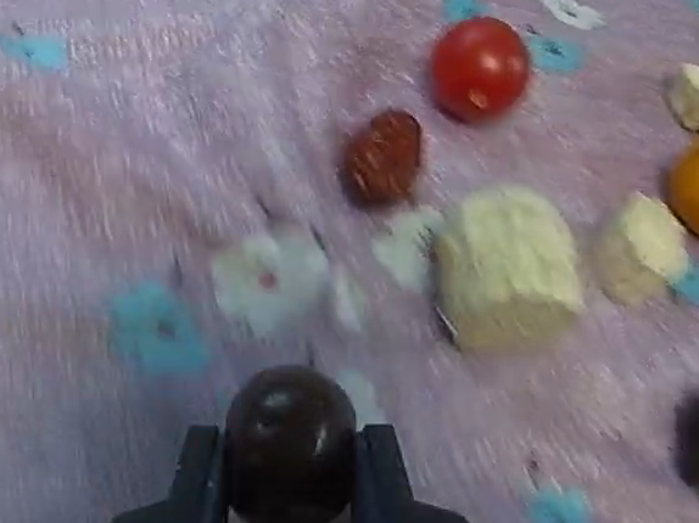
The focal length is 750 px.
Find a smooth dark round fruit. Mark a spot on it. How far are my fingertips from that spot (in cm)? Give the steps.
Where the fingertips would meet: at (283, 449), depth: about 13.1 cm
Smooth dark round fruit: at (294, 423), depth: about 11.0 cm
Ahead = object depth - fingertip depth = 11.0 - 13.1 = -2.1 cm
Right of the fingertips: about 0.2 cm
Down from the fingertips: about -0.9 cm
Straight-line distance = sqrt(ahead^2 + right^2 + down^2) = sqrt((-2.1)^2 + 0.2^2 + (-0.9)^2) = 2.3 cm
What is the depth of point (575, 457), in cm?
15.8
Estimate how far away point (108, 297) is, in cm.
15.6
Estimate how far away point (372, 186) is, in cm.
17.6
